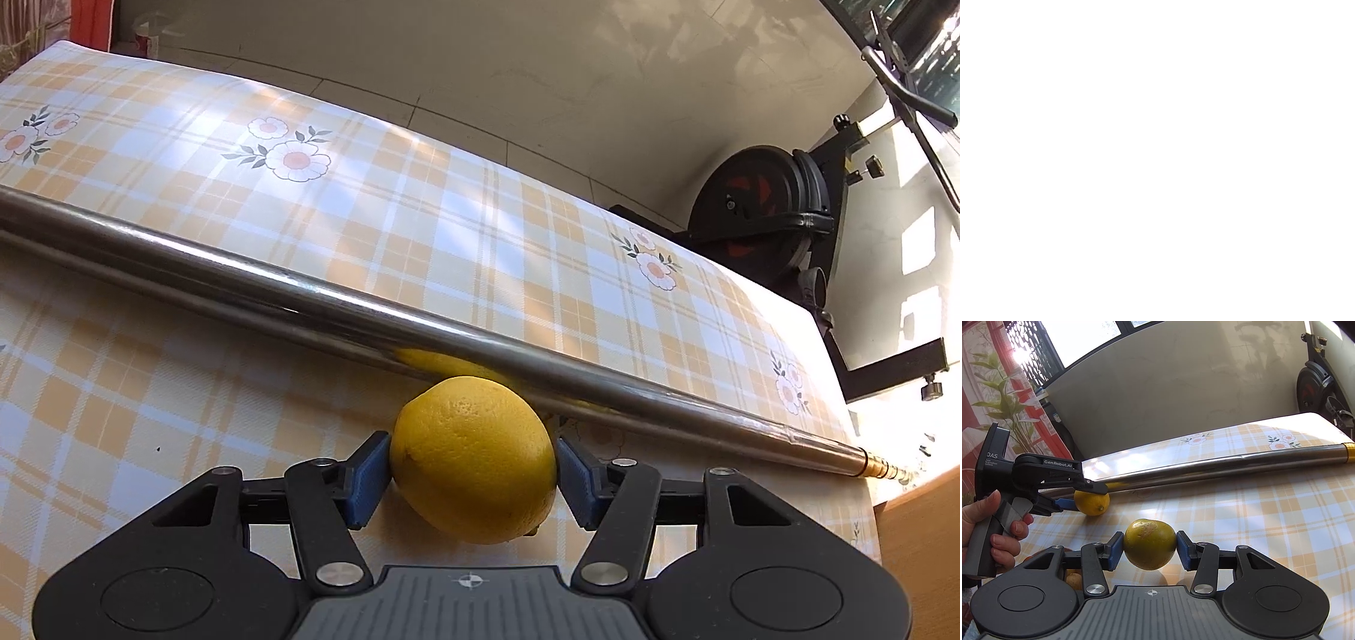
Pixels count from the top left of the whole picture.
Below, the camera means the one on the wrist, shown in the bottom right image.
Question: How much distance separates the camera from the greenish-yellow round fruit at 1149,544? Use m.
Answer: 0.123 meters

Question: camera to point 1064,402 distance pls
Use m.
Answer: 1.449 meters

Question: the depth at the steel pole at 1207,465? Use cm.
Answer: 23.9 centimeters

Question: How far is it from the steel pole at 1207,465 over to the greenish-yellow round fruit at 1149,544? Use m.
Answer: 0.158 meters

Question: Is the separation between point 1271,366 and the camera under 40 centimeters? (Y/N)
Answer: N

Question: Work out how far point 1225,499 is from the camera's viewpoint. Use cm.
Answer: 21.4 centimeters

